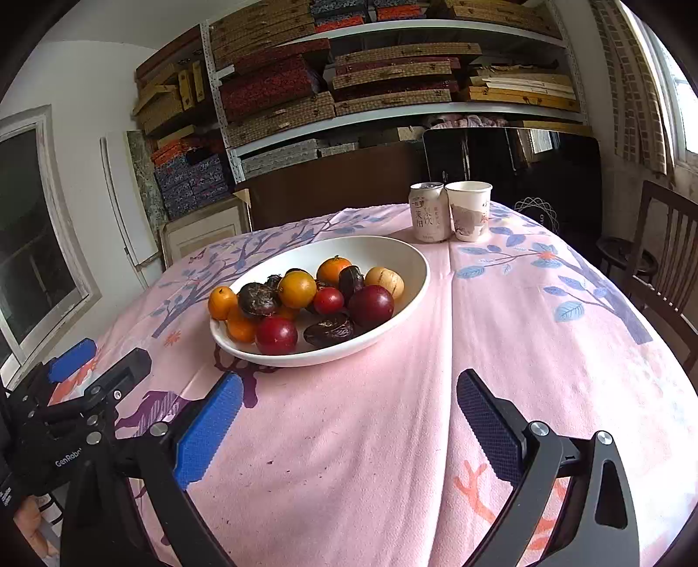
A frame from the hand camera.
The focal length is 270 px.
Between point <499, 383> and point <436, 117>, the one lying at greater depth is point <436, 117>.
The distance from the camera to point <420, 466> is 14cm.
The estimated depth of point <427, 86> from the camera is 91cm.
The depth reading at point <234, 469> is 16cm.
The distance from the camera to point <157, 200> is 129cm.
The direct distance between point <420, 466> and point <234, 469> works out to 13cm.
